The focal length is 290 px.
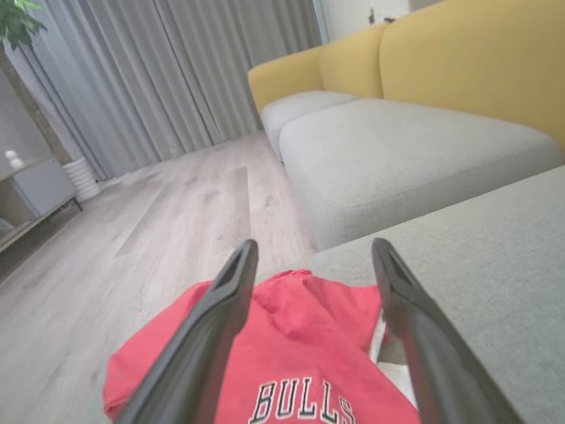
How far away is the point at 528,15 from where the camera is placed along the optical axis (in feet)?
2.05

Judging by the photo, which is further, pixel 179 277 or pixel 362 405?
pixel 179 277

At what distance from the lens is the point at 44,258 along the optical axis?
184.4cm

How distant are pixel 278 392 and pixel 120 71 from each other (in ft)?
12.20

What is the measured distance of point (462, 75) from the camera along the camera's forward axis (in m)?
0.89

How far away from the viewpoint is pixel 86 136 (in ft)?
10.92

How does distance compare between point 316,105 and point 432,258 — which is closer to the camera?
point 432,258

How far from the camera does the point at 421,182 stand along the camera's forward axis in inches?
22.52

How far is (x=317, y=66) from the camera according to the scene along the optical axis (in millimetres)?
2535

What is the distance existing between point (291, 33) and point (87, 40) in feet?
6.67

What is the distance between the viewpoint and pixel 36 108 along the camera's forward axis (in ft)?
8.54

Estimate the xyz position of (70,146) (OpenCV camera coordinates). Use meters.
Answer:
(-2.236, -0.692, 3.255)

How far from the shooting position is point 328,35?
298.8 centimetres

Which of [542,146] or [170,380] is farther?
[542,146]

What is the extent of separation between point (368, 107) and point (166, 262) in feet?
3.64

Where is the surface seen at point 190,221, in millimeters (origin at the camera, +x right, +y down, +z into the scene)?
(-505, 53, 1667)

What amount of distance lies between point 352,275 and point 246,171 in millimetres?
1900
